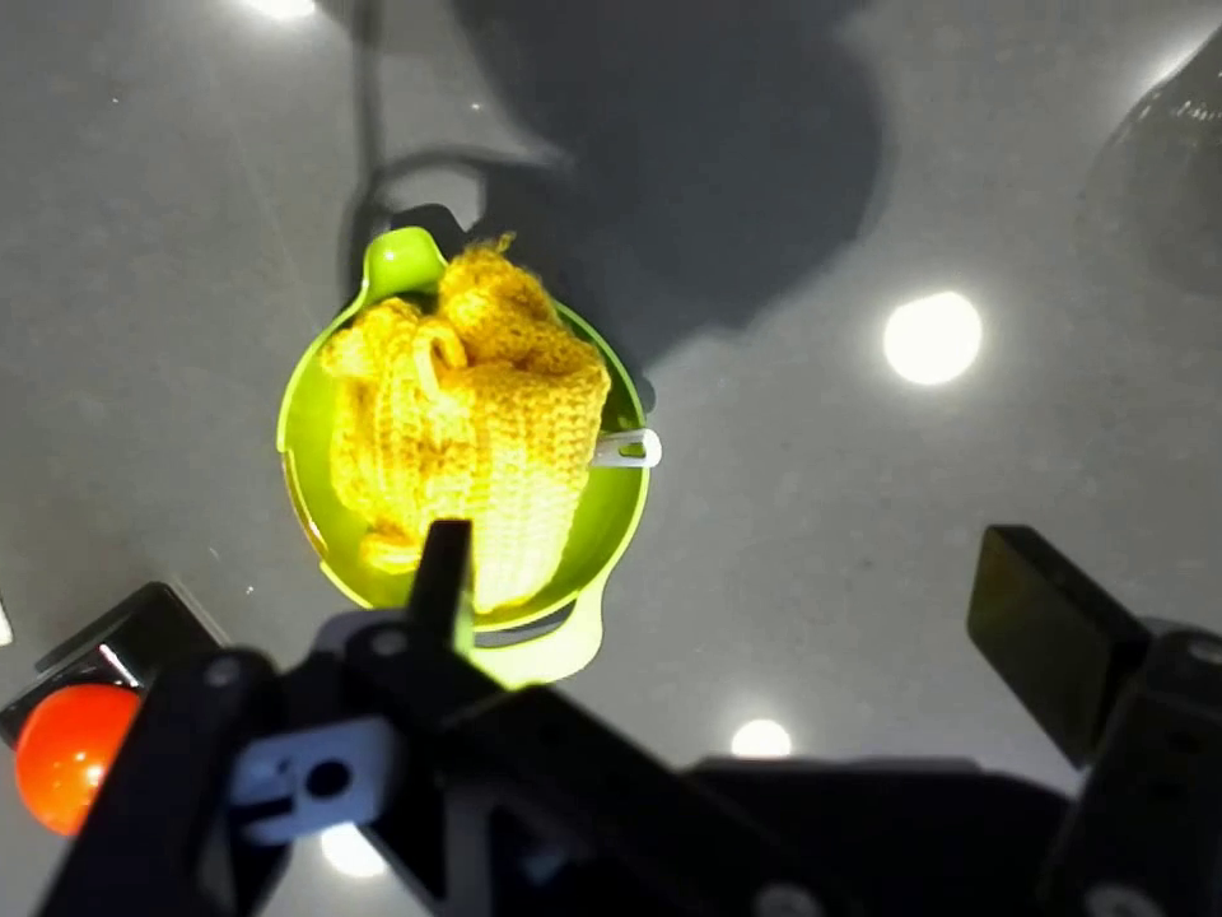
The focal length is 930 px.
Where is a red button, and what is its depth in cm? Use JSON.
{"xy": [75, 757], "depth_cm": 48.7}
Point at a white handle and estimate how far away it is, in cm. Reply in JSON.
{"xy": [632, 450], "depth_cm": 46.6}
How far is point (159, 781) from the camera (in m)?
0.09
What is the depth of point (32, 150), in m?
0.51
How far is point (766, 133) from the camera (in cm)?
51.1
